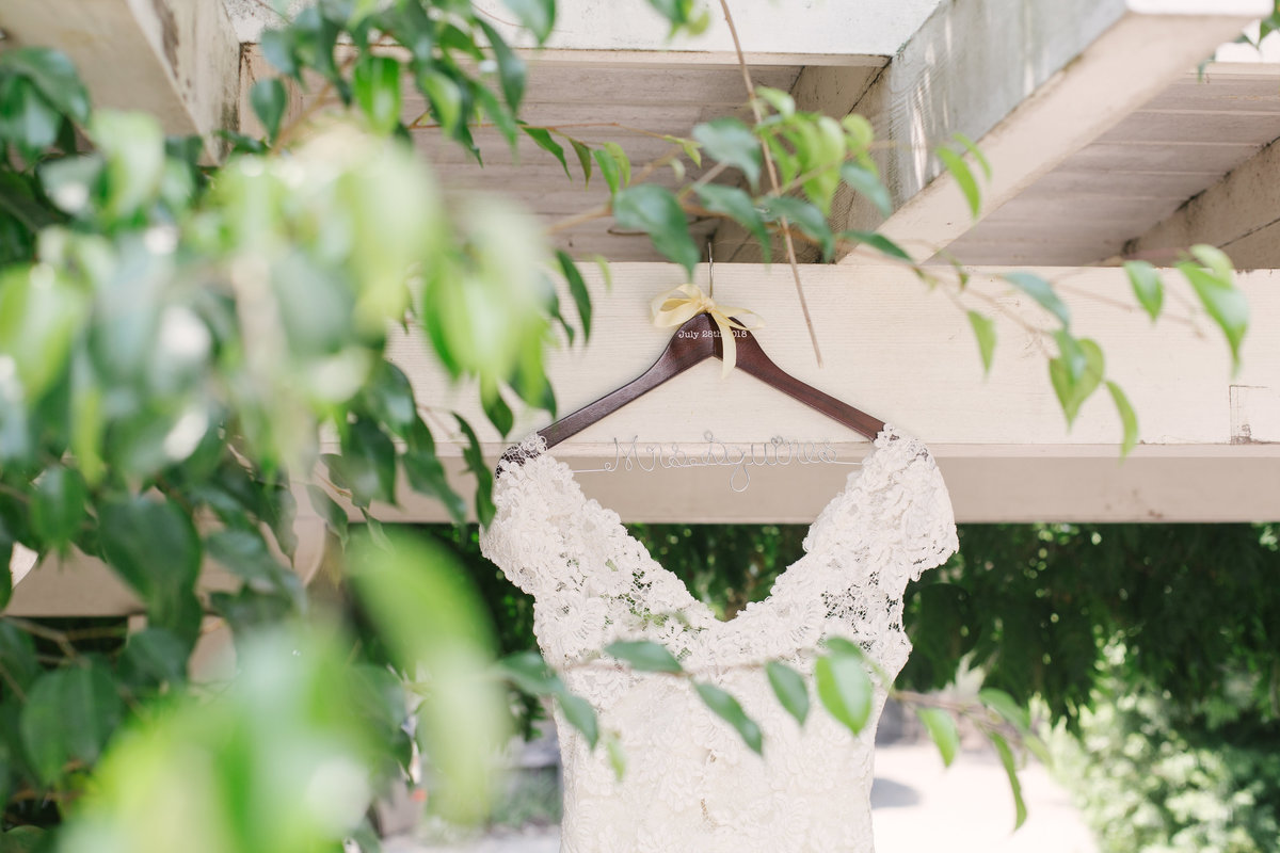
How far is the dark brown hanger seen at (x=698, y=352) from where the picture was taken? Approximately 1.69 m
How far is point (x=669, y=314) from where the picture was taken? Approximately 1.68 m
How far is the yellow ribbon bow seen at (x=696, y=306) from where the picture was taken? Approximately 1.68 m
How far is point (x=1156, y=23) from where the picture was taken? Approximately 1.18 m
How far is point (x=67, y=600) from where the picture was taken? Approximately 2.35 m
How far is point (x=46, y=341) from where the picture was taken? Approximately 0.85 m
